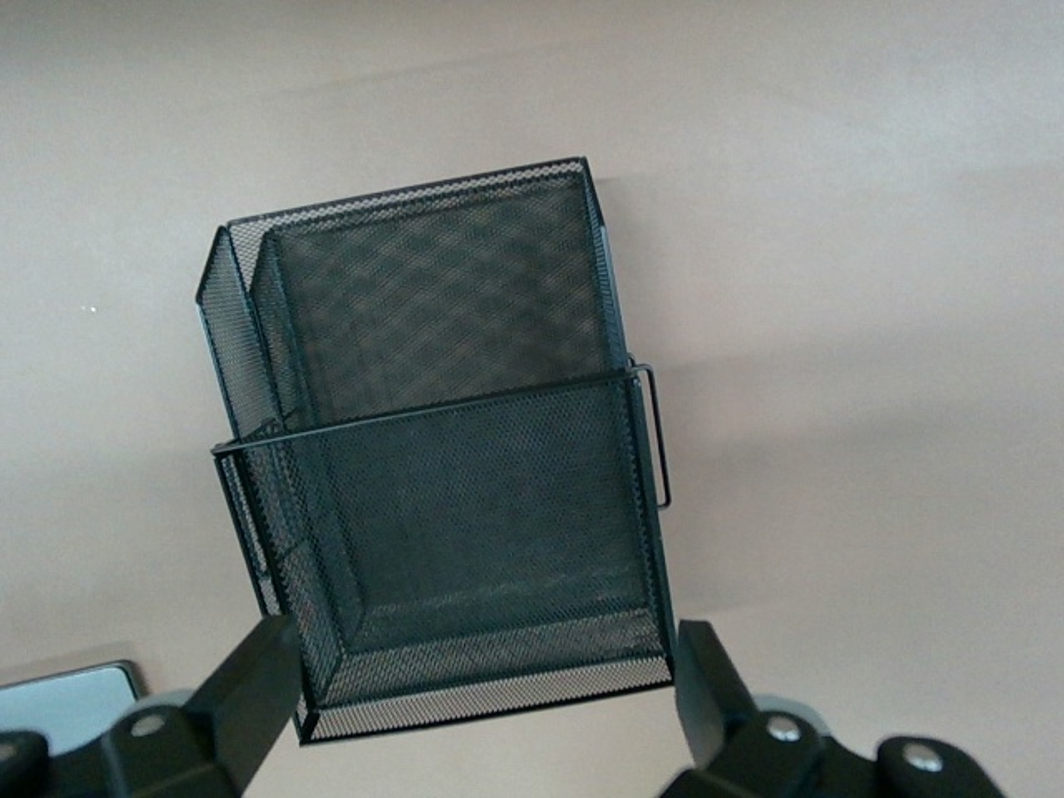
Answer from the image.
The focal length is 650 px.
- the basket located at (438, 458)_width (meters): 0.255
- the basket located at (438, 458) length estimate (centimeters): 37.0
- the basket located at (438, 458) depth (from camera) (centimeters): 52.4
